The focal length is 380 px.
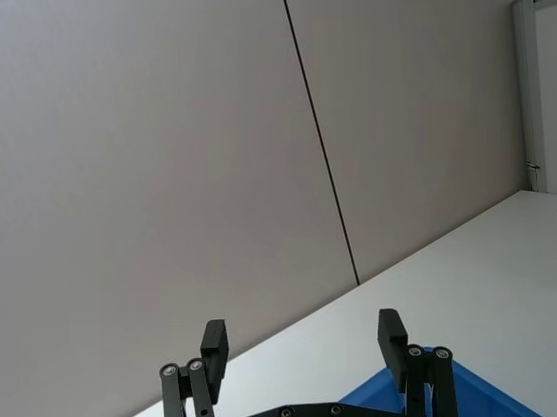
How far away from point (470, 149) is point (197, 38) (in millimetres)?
514

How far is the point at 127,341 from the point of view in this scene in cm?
47.3

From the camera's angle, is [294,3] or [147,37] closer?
[147,37]

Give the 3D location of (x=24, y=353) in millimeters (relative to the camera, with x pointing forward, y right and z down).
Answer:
(425, -286, 163)

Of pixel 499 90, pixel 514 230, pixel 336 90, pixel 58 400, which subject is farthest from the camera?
pixel 499 90

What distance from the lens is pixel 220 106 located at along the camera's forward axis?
471 millimetres

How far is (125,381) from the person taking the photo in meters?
0.480

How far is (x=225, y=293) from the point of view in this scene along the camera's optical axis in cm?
51.9

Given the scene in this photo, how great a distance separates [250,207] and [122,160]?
172 mm

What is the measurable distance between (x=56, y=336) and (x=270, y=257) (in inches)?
10.91

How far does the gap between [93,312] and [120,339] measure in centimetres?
4.9

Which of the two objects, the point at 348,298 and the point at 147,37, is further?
the point at 348,298

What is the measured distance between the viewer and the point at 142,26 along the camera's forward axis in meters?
0.418

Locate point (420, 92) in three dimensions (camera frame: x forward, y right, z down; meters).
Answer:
(0.604, 0.233, -0.190)

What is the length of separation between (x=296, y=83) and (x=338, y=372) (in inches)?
14.89

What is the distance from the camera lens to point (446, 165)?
0.658 metres

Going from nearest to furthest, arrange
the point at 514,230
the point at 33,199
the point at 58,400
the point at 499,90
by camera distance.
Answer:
the point at 33,199
the point at 58,400
the point at 514,230
the point at 499,90

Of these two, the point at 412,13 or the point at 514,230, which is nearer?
the point at 412,13

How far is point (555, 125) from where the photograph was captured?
0.646 m

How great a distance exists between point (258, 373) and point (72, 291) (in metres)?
0.248

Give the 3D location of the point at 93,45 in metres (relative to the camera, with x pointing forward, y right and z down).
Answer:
(0.401, -0.200, -0.177)

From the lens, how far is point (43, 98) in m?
0.391

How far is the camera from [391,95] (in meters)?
0.580
